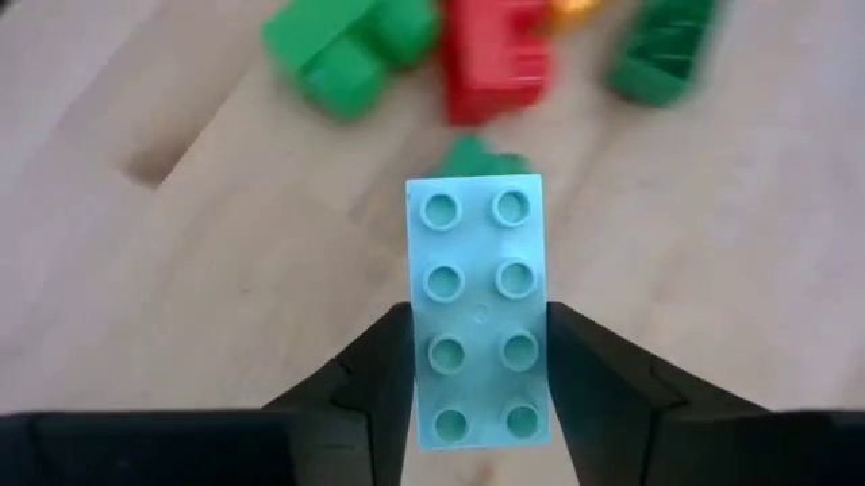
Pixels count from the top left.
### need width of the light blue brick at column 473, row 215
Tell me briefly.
The width across the light blue brick at column 473, row 215 works out to 3.0 cm.

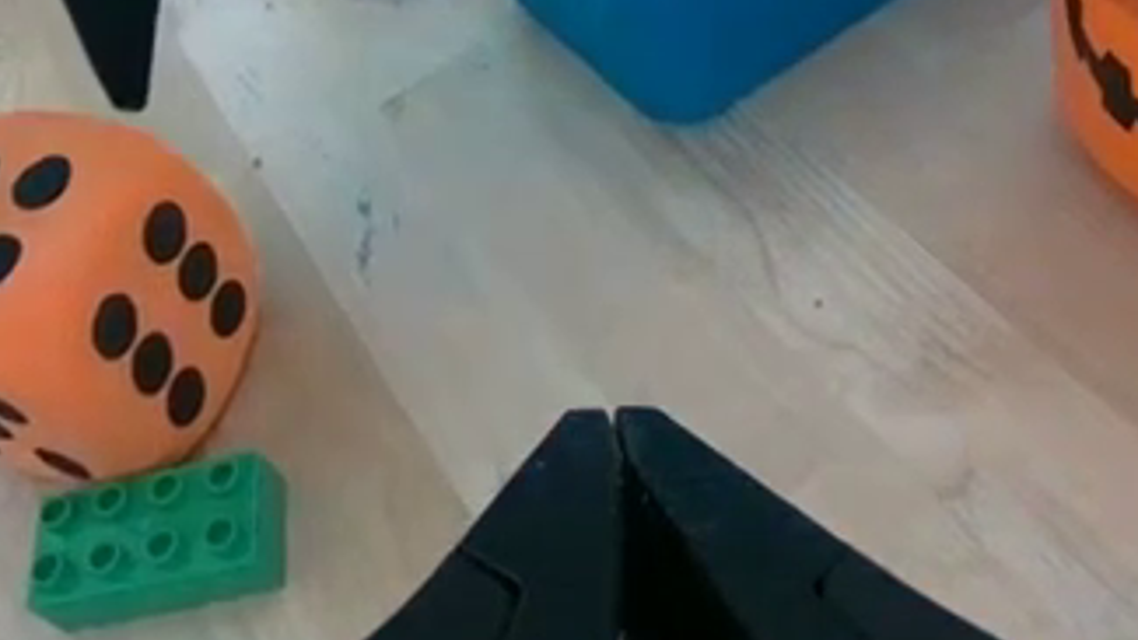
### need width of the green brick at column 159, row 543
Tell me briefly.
The width across the green brick at column 159, row 543 works out to 3.5 cm.

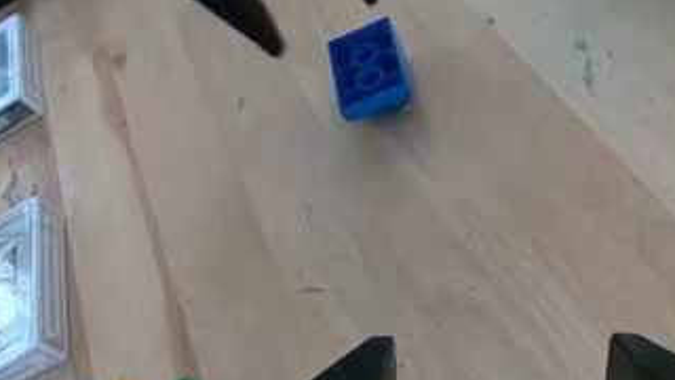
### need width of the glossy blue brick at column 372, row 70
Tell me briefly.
The width across the glossy blue brick at column 372, row 70 works out to 3.4 cm.

